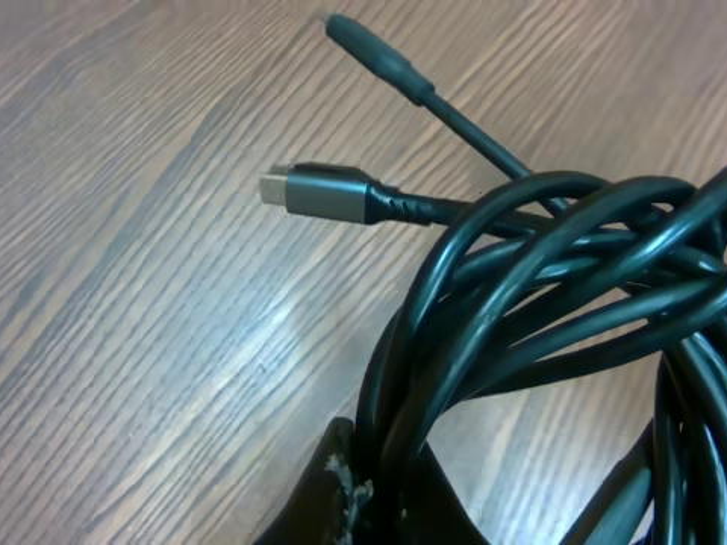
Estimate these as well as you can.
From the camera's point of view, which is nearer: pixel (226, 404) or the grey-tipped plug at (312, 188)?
the grey-tipped plug at (312, 188)

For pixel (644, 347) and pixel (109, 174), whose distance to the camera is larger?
pixel (109, 174)

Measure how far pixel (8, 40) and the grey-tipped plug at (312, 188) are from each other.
344 millimetres

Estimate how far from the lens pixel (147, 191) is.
320 millimetres

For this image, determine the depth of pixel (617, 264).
85 millimetres

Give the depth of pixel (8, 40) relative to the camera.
337 millimetres

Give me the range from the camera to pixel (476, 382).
91 millimetres

